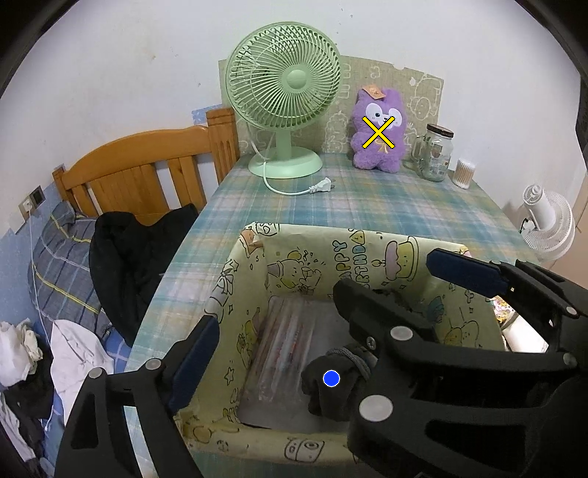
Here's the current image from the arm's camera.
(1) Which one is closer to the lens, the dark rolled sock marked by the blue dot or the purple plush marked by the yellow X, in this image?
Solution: the dark rolled sock
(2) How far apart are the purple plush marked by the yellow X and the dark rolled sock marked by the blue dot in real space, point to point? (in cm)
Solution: ~49.6 cm
